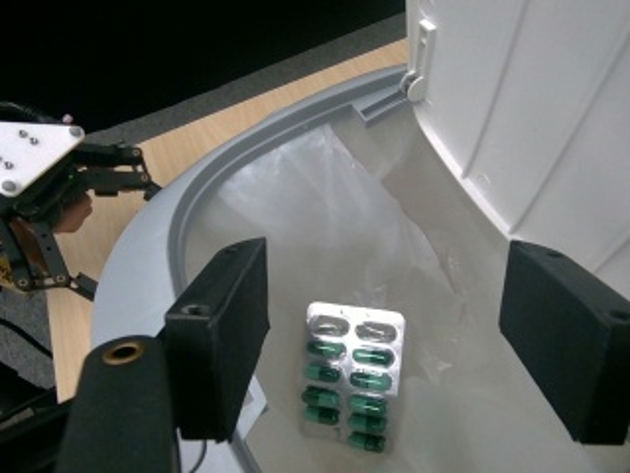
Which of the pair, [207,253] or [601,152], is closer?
[601,152]

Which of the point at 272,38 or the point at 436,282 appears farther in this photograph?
the point at 272,38

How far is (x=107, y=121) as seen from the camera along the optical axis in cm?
125.7

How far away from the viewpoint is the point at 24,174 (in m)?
0.290

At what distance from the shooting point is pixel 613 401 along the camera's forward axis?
6.8 cm

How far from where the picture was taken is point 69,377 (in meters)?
0.410

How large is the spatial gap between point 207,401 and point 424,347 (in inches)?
7.18

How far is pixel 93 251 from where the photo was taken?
47.3cm

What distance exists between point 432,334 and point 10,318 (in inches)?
53.36

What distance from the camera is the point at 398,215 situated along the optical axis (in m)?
0.220

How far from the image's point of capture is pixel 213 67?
4.238 ft

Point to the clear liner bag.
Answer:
(361, 227)

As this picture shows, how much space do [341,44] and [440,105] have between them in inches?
55.28

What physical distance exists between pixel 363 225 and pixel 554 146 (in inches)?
3.97

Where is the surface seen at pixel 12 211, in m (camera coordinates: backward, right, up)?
(-0.319, -0.216, 0.018)

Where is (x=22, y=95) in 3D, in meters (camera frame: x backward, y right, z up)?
(-1.092, -0.715, 0.346)

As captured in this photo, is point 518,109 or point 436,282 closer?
point 518,109

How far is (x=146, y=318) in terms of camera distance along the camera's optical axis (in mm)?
147
